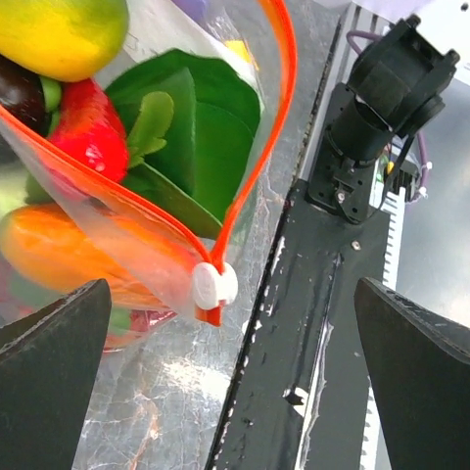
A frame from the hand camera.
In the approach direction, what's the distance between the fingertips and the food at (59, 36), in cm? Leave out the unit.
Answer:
9
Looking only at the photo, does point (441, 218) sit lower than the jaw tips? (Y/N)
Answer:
N
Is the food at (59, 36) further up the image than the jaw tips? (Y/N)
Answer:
Y
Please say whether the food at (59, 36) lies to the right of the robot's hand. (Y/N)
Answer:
N
